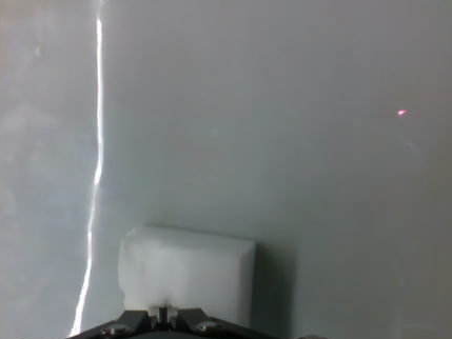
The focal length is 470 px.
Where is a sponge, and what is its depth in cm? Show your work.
Position in the image: (184, 268)
Edges: (119, 264), (250, 283)
Span in pixels = sqrt((250 - 119)**2 + (283 - 264)**2) = 132 px
Real span ~ 7.1 cm
Distance = focal length * real span / span in pixels = 470 * 7.1 / 132 = 25.3 cm
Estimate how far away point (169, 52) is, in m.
0.254
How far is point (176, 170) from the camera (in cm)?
26.2
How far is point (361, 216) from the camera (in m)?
0.231
